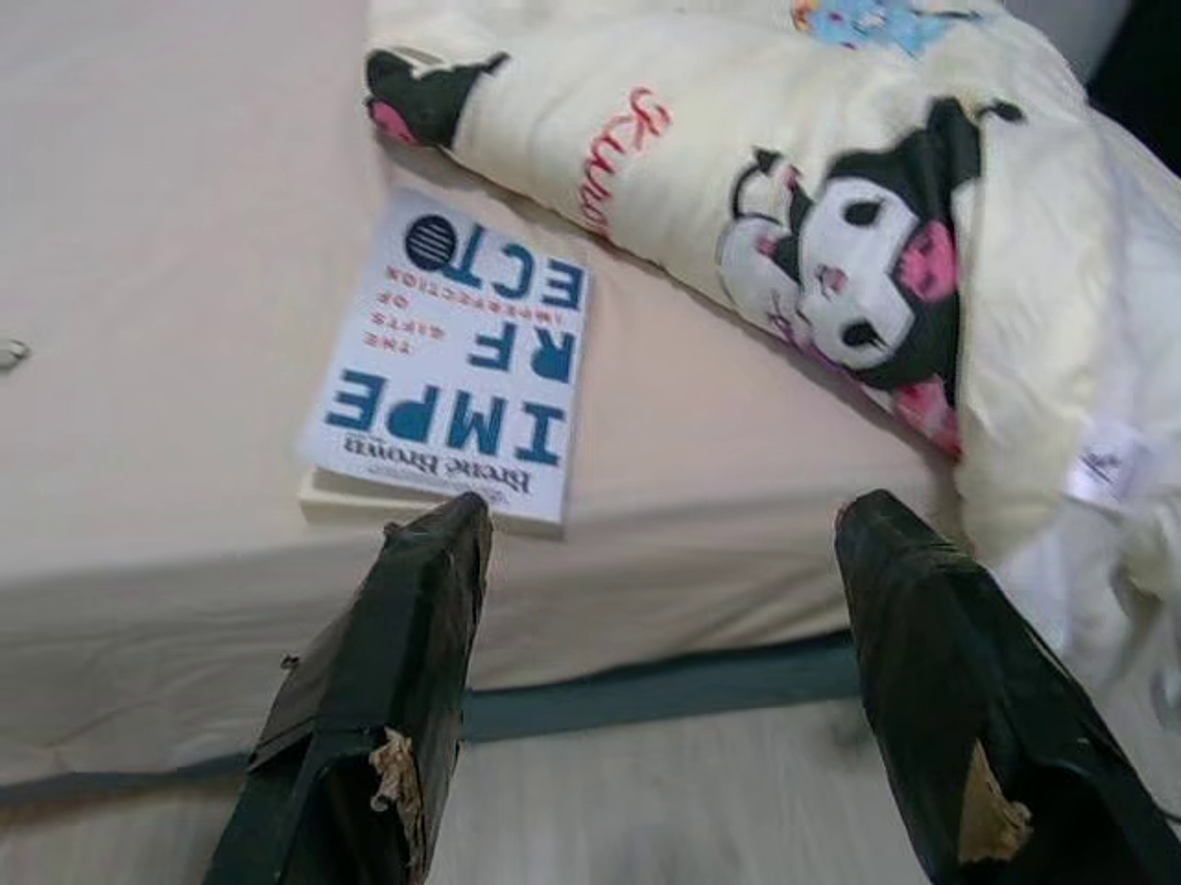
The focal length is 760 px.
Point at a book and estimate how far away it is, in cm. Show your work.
Location: (449, 391)
Edges: (335, 351), (575, 377)
Apparent span = sqrt((575 - 335)^2 + (377 - 351)^2) = 241 px
True span ≈ 14.3 cm
Depth = focal length * true span / apparent span = 760 * 14.3 / 241 = 45.1 cm
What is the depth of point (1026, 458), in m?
0.38
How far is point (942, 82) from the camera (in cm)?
45.5
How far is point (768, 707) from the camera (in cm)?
80.3
